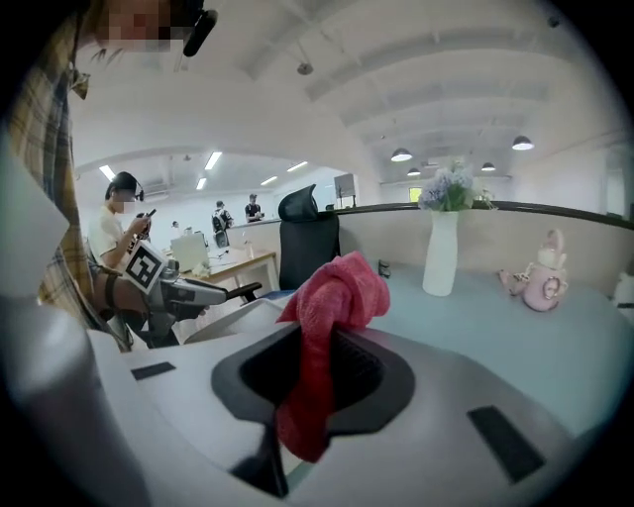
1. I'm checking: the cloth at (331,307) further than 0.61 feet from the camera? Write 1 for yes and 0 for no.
0
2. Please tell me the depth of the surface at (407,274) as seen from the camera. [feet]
1.6 feet
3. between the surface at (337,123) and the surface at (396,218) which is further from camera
The surface at (337,123)
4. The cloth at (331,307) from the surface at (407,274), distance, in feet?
1.7 feet
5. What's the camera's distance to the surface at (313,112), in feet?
8.8 feet
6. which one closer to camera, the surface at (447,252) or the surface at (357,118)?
The surface at (447,252)
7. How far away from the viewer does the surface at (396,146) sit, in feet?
12.1 feet
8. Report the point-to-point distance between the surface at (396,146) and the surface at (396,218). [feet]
15.8 feet
